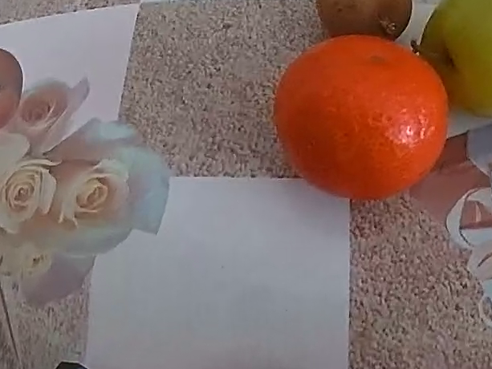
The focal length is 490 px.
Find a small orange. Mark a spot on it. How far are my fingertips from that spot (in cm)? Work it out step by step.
Where the fingertips would meet: pixel (305, 362), depth ≈ 12.9 cm
Small orange: pixel (359, 115), depth ≈ 9.7 cm
Forward = object depth − fingertip depth = 9.7 − 12.9 = -3.2 cm
Right of the fingertips ≈ 1.0 cm
Down from the fingertips ≈ -5.9 cm
Distance = √(forward² + right² + down²) = √((-3.2)² + 1.0² + (-5.9)²) = 6.8 cm
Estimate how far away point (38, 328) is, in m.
0.116
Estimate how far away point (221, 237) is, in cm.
12.1
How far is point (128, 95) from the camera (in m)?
0.134
